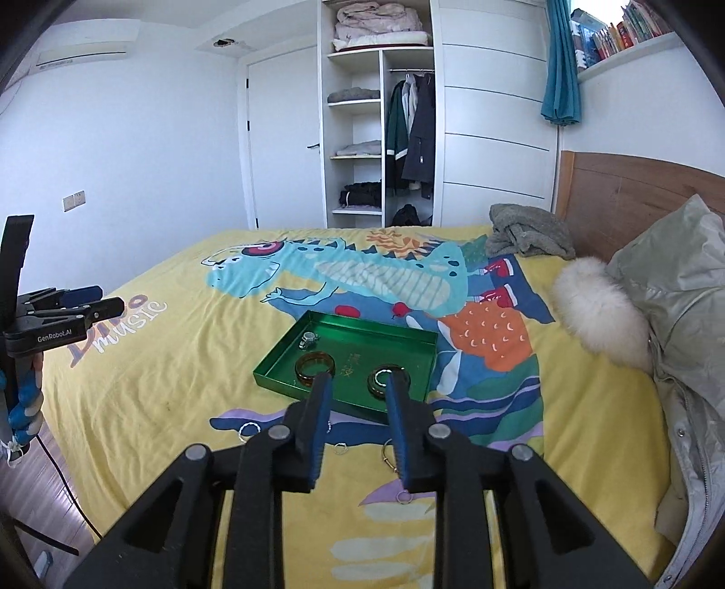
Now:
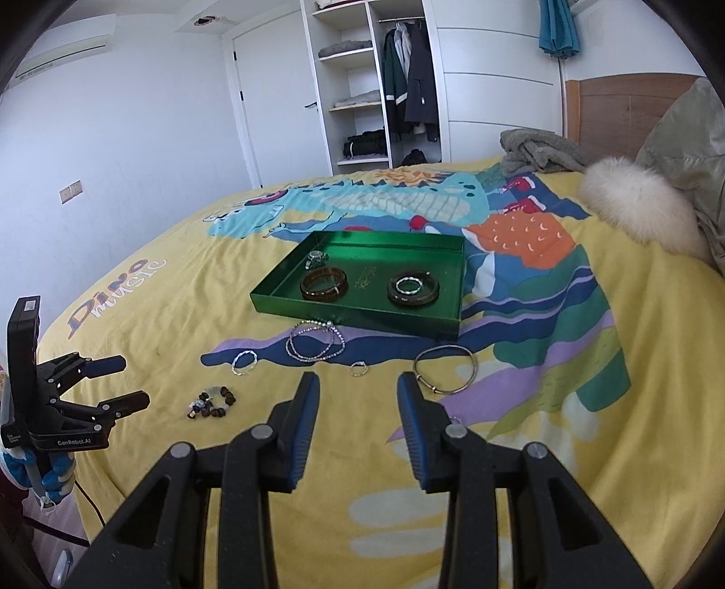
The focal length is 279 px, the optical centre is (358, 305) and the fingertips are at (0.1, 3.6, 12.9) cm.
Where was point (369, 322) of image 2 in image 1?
[351, 409]
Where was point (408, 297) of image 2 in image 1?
[384, 390]
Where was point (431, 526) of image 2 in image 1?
[388, 562]
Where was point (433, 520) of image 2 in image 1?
[389, 558]
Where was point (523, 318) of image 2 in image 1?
[473, 417]
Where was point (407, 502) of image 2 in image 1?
[372, 546]
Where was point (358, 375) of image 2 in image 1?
[340, 453]
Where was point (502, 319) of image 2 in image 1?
[456, 417]
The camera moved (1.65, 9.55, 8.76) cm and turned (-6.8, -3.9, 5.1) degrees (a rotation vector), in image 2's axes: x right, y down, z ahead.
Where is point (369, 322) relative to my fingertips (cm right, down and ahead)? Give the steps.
Match in image 1: (351, 409)
Lens distortion: too large to triangulate
Estimated depth ≈ 34.7 cm
Right of the camera = (x − centre x) × depth / focal length = (369 − 358) × 34.7 / 279 = 1.4 cm
Down from the camera = (y − centre y) × depth / focal length = (322 − 305) × 34.7 / 279 = 2.1 cm
Offset = (right, down, depth) − fingertips = (1.4, 2.1, 34.7) − (0.1, 3.6, 12.9) = (1.3, -1.5, 21.8) cm
Would closing now pinch that exact spot? no
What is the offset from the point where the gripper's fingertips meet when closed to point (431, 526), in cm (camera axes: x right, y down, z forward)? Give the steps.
Match in image 1: (388, 562)
Lens distortion: too large to triangulate
Estimated depth ≈ 15.6 cm
Right of the camera ≈ 5.5 cm
Down from the camera ≈ 16.8 cm
Offset = (right, down, depth) − fingertips = (5.5, 16.8, 15.6) − (0.1, 3.6, 12.9) = (5.4, 13.2, 2.7) cm
Would closing now pinch that exact spot? no
